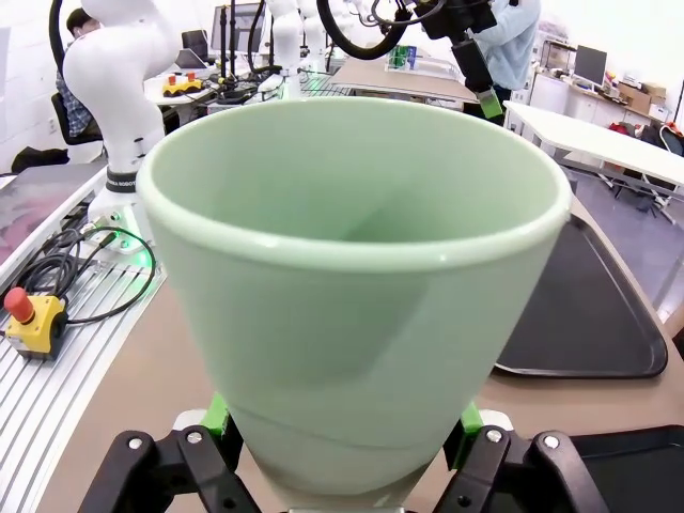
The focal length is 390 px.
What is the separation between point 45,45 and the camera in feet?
5.942

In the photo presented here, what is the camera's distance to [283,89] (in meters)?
1.509

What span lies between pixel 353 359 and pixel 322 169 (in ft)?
0.238

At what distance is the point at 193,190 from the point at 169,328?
283 mm

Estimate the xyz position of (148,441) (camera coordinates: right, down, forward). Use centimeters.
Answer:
(-5.1, 4.6, 8.4)

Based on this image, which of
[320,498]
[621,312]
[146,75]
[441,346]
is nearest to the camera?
[441,346]

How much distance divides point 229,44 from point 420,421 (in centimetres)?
235.1

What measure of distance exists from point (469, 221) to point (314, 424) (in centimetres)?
6.7

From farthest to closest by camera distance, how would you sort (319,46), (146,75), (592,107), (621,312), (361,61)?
(592,107) > (319,46) > (361,61) > (146,75) > (621,312)

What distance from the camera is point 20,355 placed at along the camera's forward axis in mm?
416

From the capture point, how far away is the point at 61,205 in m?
0.652

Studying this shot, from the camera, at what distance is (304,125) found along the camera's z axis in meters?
0.106

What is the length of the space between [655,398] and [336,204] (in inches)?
15.11

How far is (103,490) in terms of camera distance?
65 mm

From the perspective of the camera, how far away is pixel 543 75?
3077 mm

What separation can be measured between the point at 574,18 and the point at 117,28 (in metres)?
4.732

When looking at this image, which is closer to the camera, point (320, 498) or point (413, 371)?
point (413, 371)

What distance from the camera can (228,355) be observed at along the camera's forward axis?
0.064m

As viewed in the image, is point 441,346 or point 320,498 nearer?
point 441,346

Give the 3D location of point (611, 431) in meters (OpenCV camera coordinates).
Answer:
(0.233, 0.144, 0.254)

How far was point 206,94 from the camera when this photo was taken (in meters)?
1.614

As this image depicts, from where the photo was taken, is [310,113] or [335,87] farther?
[335,87]

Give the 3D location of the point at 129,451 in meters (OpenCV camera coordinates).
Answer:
(-0.054, 0.047, 0.079)
